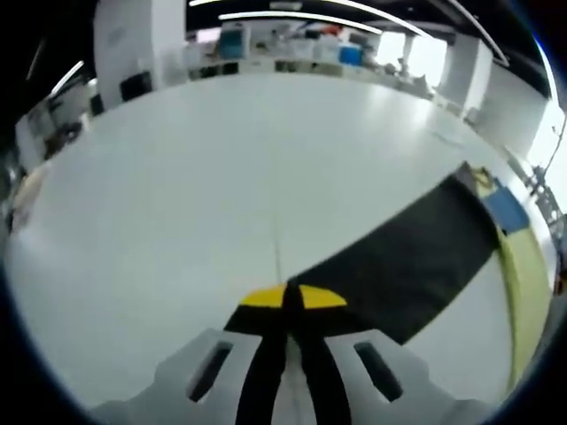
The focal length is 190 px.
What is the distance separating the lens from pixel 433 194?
0.197 m

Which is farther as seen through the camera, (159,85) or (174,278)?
(159,85)

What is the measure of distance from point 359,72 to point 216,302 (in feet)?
8.044

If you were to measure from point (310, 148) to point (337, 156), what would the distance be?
0.036m

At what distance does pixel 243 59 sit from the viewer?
1517 millimetres

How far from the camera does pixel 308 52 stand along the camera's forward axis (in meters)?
1.593

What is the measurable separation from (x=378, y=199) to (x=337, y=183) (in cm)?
4.7

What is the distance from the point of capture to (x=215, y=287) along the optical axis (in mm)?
116

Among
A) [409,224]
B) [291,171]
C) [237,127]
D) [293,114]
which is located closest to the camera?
[409,224]

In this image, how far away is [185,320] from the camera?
0.097 meters

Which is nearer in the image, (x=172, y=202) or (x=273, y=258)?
(x=273, y=258)

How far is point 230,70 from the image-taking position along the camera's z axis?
258.4 centimetres

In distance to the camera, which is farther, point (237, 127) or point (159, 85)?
point (159, 85)

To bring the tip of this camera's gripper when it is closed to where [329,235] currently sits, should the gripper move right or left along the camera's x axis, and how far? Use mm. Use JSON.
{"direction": "right", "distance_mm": 34}

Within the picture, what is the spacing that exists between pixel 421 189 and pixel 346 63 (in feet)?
7.827

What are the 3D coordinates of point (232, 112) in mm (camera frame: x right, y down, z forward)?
(-110, -179, 317)

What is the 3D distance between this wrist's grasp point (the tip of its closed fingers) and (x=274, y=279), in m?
0.009

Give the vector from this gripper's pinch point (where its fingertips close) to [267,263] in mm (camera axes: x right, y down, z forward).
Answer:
(-14, -9, 8)

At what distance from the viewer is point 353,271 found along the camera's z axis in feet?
0.423

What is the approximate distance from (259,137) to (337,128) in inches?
5.14

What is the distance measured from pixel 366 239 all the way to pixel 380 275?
0.114ft

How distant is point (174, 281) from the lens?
0.375 ft

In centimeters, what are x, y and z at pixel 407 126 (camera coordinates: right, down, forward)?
(28.3, -19.4, 36.1)

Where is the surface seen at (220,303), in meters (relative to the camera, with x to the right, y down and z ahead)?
(-0.047, 0.065, 0.109)

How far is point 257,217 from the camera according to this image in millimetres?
160

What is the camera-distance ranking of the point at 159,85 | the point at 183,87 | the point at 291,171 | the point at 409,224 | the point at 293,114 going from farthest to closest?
the point at 159,85, the point at 183,87, the point at 293,114, the point at 291,171, the point at 409,224

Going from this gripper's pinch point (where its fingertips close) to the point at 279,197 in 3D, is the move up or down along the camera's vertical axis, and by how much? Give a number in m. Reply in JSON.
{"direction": "up", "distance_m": 0.059}
